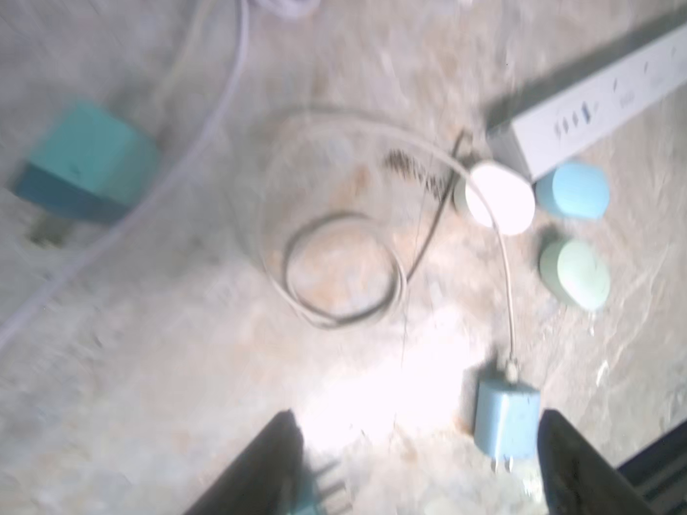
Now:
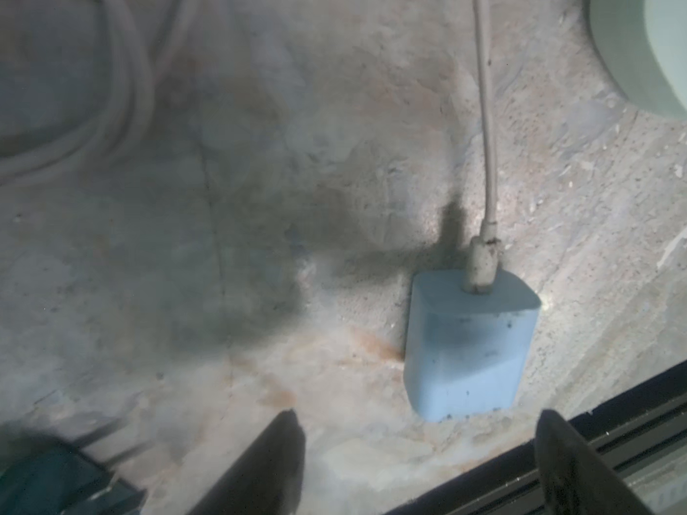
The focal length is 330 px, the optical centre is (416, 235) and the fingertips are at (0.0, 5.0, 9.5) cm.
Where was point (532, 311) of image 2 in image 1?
[538, 394]
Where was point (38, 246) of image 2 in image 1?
[342, 358]
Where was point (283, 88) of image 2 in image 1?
[436, 298]
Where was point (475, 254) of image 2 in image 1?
[508, 367]
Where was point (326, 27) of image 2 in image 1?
[452, 278]
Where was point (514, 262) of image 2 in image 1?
[524, 376]
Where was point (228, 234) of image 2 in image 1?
[407, 355]
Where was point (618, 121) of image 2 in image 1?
[559, 309]
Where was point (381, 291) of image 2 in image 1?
[463, 390]
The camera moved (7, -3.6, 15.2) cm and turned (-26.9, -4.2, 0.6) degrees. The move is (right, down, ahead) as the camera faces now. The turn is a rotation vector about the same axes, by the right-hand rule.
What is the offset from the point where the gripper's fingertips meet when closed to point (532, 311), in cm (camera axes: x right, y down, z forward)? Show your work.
Same point in image 1: (538, 394)
Lens distortion: small, but non-square pixels can throw off triangulation
Depth ≈ 11.2 cm
Right of the camera ≈ 3.9 cm
Down from the camera ≈ 2.4 cm
From the fingertips = (right, down, depth) - fingertips = (3.9, 2.4, 11.2) - (0.0, 5.0, 9.5) = (3.9, -2.6, 1.7) cm
Between the fingers? no
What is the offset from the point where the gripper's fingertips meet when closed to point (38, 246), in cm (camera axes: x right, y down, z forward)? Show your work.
Same point in image 1: (342, 358)
Lens distortion: small
Without the rotation = (342, 358) rotated by (26.9, 4.2, -0.6) degrees = (371, 198)
Parallax in x = 371 - 38 = 333 px
Pixels from centre = 371 - 416 = -45 px
Depth = (focal length · move right - pixels from centre · move ahead) / parallax = (330 · 7 - (-45) · 15.2) / 333 = (2310 - (-684)) / 333 = 2994 / 333 = 9.0 cm
Right of the camera = (x - centre x) · depth / focal length = (38 - 416) · 9.0 / 330 = -10.3 cm
Down from the camera = (y - centre y) · depth / focal length = (246 - 235) · 9.0 / 330 = 0.3 cm
From the fingertips = (right, down, depth) - fingertips = (-10.3, 0.3, 9.0) - (0.0, 5.0, 9.5) = (-10.3, -4.7, -0.5) cm
Between the fingers? no
